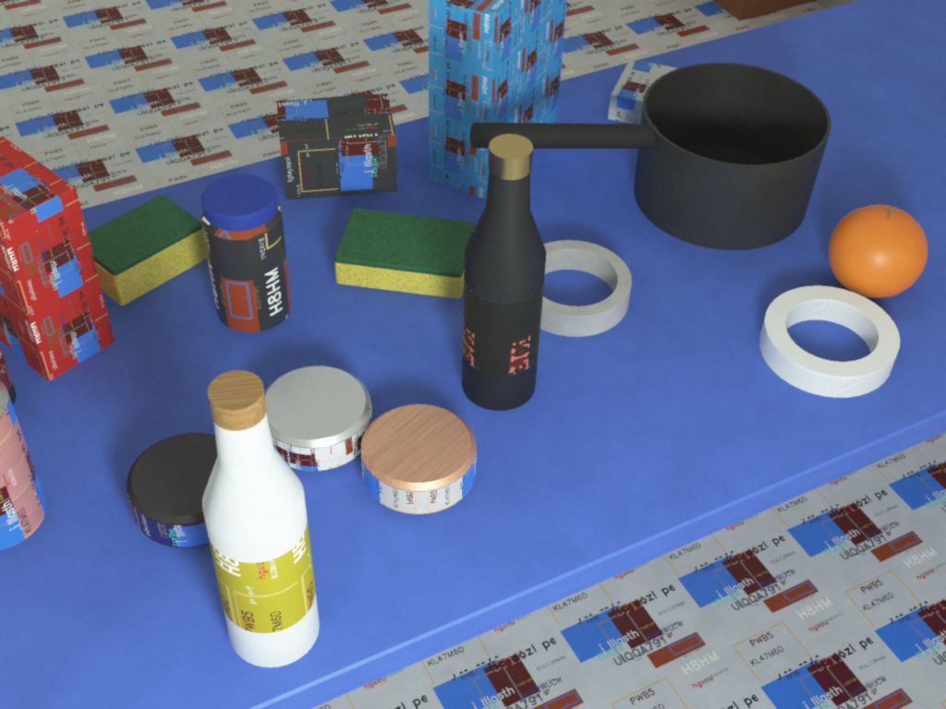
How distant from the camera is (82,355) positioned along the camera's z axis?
3.282ft

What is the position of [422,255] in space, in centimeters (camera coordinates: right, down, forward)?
(-4.4, -8.6, 106.2)

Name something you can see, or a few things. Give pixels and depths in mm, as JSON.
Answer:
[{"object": "sponge", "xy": [403, 253], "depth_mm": 1064}, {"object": "pot", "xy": [716, 129], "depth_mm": 1225}]

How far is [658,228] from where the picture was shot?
1146 mm

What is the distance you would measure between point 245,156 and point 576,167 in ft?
3.84

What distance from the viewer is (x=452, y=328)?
3.419ft

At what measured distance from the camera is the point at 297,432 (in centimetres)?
90.7

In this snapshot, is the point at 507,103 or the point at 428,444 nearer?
the point at 428,444

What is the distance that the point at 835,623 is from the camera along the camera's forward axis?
1555 millimetres

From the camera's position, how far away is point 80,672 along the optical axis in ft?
2.62

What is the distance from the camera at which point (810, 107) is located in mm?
1148

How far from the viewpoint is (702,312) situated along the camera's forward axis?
1063mm

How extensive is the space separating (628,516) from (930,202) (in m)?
0.51

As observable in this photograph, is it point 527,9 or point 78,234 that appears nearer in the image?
point 78,234

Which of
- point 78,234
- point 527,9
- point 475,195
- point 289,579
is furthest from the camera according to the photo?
point 475,195

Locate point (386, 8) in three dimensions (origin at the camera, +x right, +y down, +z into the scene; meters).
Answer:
(-0.186, -0.745, 2.646)

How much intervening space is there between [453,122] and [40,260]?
1.308 feet

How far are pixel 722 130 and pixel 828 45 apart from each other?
0.26 m
